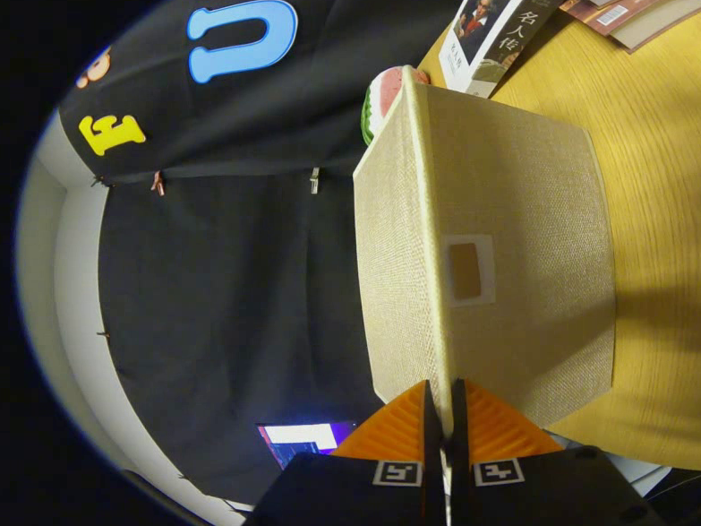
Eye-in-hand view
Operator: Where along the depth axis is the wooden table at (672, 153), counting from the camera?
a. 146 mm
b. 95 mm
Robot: b. 95 mm
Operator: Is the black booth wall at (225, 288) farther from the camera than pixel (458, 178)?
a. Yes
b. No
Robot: a. Yes
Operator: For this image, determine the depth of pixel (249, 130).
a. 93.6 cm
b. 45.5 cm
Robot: a. 93.6 cm
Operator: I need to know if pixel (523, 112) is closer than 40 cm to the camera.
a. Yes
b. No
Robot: a. Yes
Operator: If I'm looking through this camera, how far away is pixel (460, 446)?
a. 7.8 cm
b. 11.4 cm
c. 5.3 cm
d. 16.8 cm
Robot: a. 7.8 cm
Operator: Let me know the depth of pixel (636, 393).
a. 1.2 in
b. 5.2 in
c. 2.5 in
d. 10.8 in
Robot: b. 5.2 in
